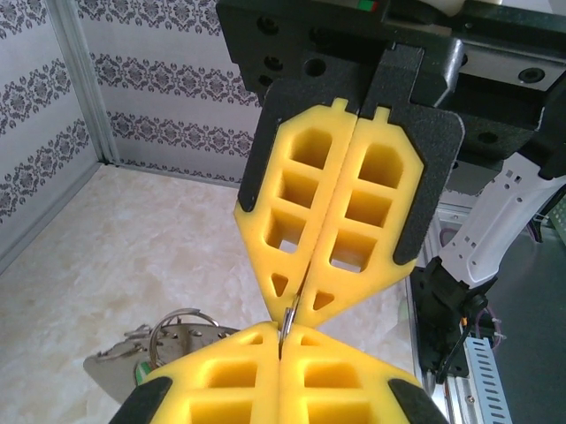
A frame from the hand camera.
am i right that the spot at pixel (x=168, y=111) is further from camera than the spot at pixel (x=300, y=130)
Reply YES or NO. YES
am i right that the spot at pixel (x=508, y=207) is further from camera than the spot at pixel (x=286, y=293)
Reply YES or NO. YES
am i right that the spot at pixel (x=202, y=220) is further from camera than the spot at pixel (x=319, y=94)
Reply YES or NO. YES
Compute the norm of the vector from the spot at pixel (x=286, y=293) to the spot at pixel (x=168, y=111). [inches] Digits only. 30.7
